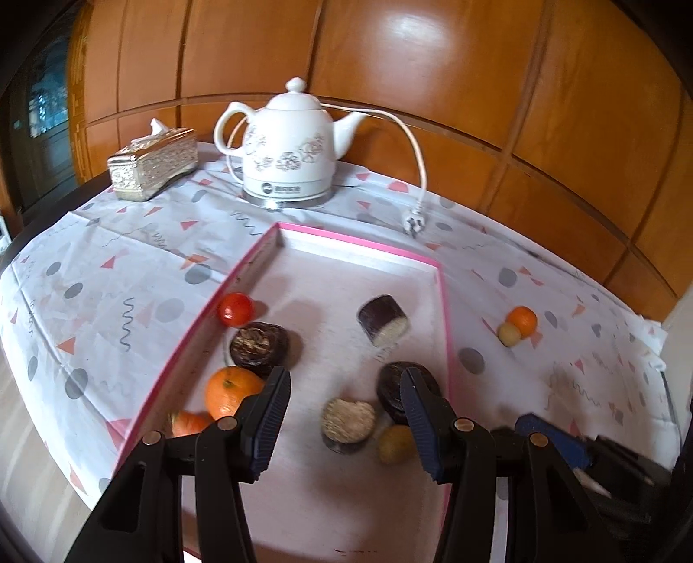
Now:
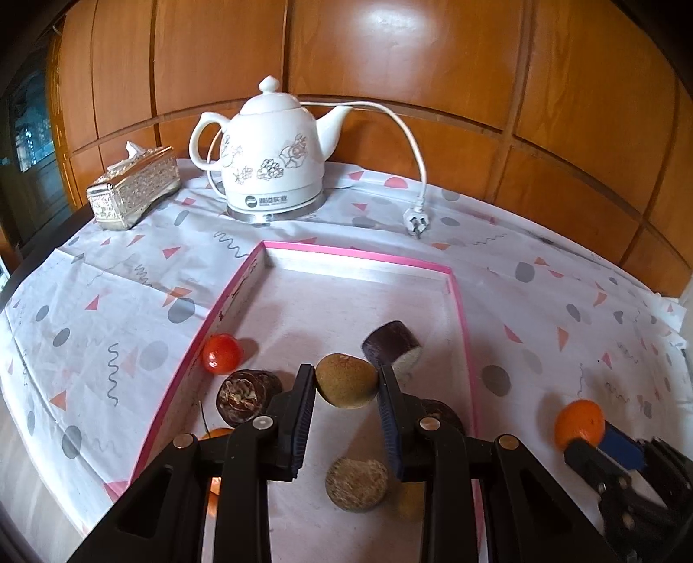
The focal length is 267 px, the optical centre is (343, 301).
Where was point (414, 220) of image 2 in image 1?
[411, 220]
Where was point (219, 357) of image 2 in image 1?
[235, 310]
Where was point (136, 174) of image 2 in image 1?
[159, 150]
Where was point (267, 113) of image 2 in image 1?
[291, 110]
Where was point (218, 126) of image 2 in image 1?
[242, 116]
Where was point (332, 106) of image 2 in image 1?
[349, 111]
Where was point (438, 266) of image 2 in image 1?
[428, 261]
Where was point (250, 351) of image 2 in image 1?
[260, 311]
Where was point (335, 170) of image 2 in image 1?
[344, 169]
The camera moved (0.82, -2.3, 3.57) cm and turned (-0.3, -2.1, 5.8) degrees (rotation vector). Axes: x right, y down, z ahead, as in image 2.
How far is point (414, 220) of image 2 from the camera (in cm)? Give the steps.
Match in image 1: (411, 220)
Lens distortion: small
With the camera's turn undone = (411, 220) rotated by (0.3, 2.1, -5.8) degrees = (413, 211)
Parallax in y = 211 - 220 = -9 px, too small to triangulate
Depth ≈ 32.6 cm
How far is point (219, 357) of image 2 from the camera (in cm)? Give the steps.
Match in image 1: (235, 310)
Lens distortion: too large to triangulate
Depth ≈ 16.4 cm
